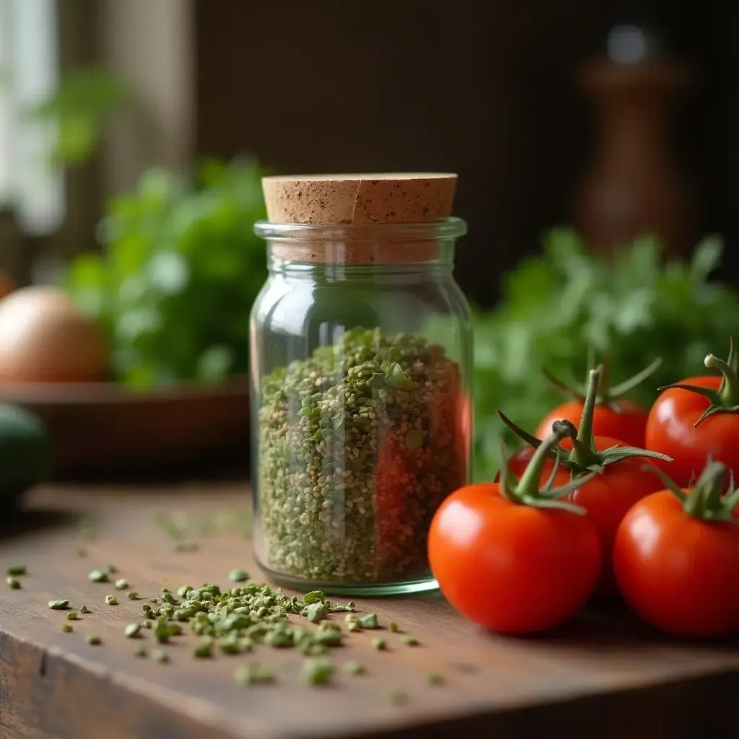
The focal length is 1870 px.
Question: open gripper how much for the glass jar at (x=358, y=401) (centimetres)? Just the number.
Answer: 6.2

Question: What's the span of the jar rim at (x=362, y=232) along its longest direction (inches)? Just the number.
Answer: 2.4

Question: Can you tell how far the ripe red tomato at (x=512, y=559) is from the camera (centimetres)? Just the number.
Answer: 47.7

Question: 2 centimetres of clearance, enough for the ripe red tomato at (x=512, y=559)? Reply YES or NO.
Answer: NO

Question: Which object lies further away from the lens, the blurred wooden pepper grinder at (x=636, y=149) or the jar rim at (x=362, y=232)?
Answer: blurred wooden pepper grinder

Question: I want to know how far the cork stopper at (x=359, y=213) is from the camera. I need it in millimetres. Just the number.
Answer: 527

